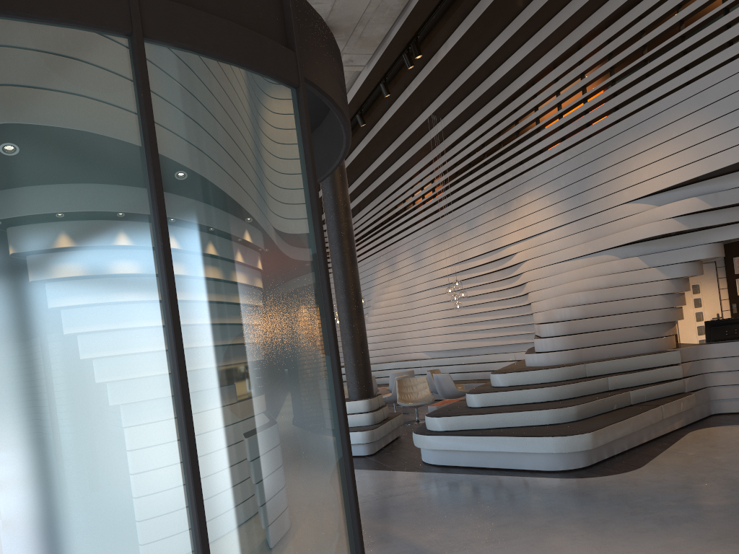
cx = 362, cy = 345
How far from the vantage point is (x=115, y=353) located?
161cm

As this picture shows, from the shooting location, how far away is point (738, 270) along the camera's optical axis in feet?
33.4

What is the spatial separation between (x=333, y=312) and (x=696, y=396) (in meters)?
7.15

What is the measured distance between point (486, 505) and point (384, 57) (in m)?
7.62

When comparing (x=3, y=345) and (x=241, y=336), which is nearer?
(x=3, y=345)

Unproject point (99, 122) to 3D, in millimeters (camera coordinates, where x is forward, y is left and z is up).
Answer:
(1628, 673, 571)

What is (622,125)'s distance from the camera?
8241 millimetres

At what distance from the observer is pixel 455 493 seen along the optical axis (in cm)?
591

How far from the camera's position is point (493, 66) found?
10.1m

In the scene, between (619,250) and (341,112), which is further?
(619,250)

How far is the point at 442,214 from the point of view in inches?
532

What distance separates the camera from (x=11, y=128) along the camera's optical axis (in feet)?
4.99

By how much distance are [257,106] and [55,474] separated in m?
1.22

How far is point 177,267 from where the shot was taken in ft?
5.67

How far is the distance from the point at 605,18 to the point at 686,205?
8.92 ft

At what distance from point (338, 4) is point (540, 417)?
600 cm

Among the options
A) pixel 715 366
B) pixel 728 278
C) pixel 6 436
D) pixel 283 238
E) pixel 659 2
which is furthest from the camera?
pixel 728 278

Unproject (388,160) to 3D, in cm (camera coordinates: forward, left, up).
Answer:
(1469, -61, 428)

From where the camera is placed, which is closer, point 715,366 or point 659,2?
point 659,2

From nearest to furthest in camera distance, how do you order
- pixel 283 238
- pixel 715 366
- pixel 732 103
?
pixel 283 238, pixel 732 103, pixel 715 366

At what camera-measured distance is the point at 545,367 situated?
773cm

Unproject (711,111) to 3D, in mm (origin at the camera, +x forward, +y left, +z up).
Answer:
(6948, -3812, 2560)

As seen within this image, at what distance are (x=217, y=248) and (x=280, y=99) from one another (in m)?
0.61
